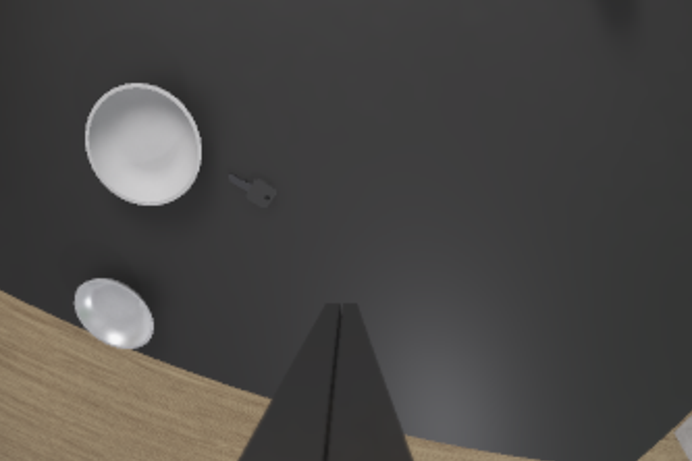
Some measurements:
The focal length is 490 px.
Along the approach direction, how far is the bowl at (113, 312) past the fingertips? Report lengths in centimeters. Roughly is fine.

22

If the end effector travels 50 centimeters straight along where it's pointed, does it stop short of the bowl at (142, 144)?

Nope.

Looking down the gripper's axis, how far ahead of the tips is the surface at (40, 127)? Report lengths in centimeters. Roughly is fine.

23

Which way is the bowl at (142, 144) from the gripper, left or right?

left

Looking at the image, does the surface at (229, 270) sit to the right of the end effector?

Nope.

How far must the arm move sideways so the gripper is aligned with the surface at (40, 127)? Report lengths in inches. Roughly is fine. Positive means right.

-10

